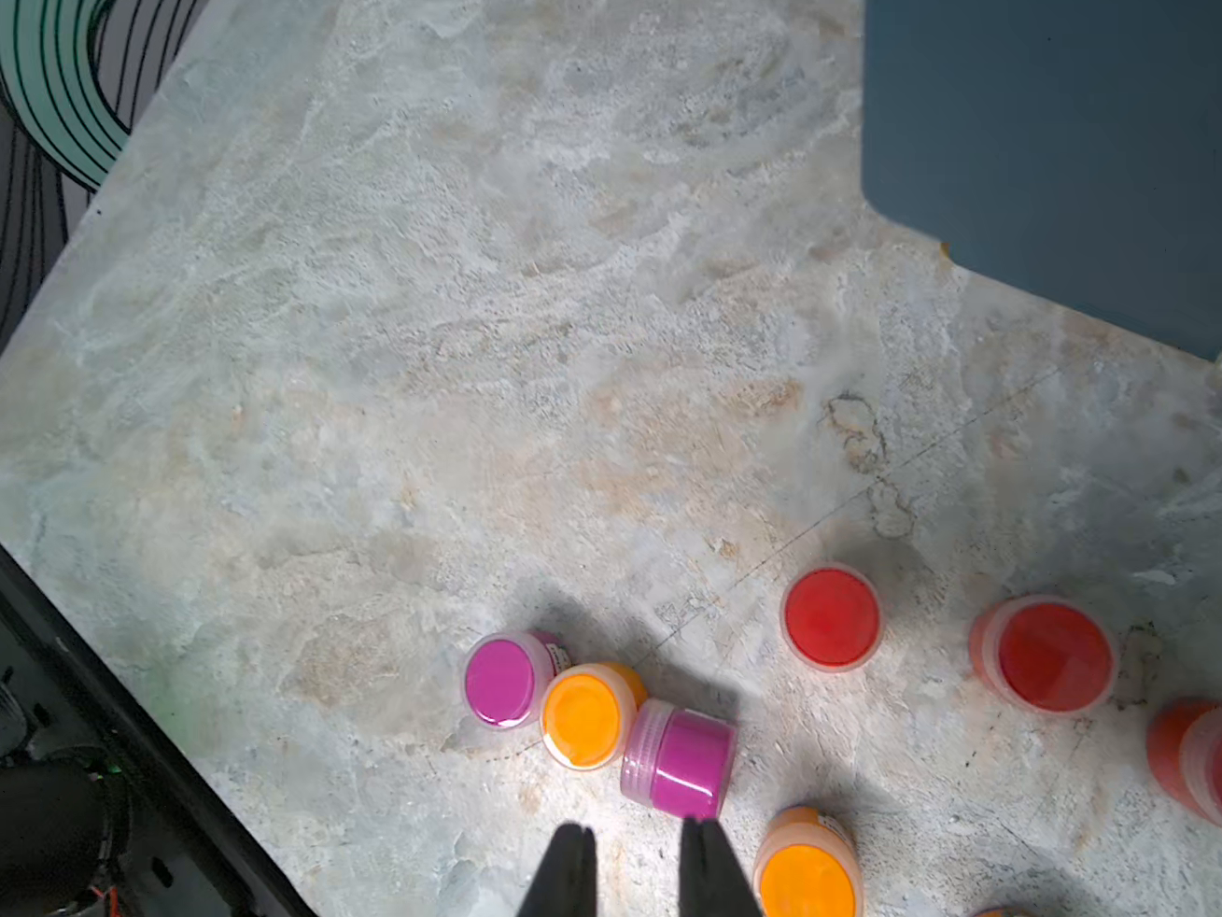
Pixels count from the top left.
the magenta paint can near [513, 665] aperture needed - 3.1 cm
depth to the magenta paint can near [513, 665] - 23.1 cm
